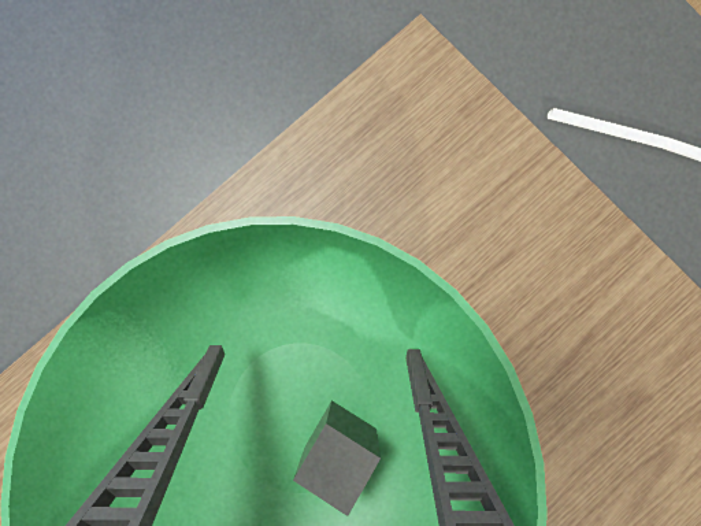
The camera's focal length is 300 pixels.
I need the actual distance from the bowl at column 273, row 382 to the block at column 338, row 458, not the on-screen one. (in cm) 5.4
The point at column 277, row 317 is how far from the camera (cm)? 16.4
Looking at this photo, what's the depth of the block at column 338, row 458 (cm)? 13.2
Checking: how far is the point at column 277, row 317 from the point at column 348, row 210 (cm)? 7.4
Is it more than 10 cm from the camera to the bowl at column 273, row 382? yes
